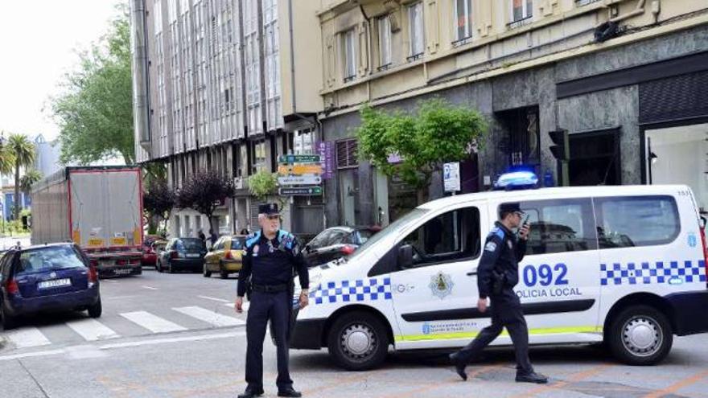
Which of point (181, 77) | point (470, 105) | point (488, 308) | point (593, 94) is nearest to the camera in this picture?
point (488, 308)

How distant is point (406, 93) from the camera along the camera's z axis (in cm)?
2795

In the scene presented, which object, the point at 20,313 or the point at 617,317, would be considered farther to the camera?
the point at 20,313

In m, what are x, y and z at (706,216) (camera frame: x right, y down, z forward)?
(6.68, 0.34, 17.34)

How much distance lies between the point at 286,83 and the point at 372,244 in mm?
25333

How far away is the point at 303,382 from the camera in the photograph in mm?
9422

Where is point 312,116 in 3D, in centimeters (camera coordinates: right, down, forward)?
(-158, -313, 3500)

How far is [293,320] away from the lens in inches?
385

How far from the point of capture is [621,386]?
28.3 feet

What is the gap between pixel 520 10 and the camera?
2272cm

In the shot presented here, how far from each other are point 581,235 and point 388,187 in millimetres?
20258

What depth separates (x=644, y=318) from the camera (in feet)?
32.0

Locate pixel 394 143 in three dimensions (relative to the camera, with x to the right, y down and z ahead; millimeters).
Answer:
(1030, -1408, 23234)

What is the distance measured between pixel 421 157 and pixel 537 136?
295 cm

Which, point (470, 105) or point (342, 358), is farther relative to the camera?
point (470, 105)

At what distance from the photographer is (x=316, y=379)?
31.4 feet

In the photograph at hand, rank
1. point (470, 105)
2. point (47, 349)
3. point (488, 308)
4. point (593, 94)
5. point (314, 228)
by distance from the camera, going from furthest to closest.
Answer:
point (314, 228) > point (470, 105) > point (593, 94) > point (47, 349) > point (488, 308)

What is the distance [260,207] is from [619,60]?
42.3 feet

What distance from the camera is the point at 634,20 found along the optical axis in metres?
18.8

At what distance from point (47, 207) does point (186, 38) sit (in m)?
18.1

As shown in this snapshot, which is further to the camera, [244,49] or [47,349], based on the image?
[244,49]

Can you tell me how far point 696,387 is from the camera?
28.0 feet

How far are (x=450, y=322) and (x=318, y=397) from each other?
1.82 meters
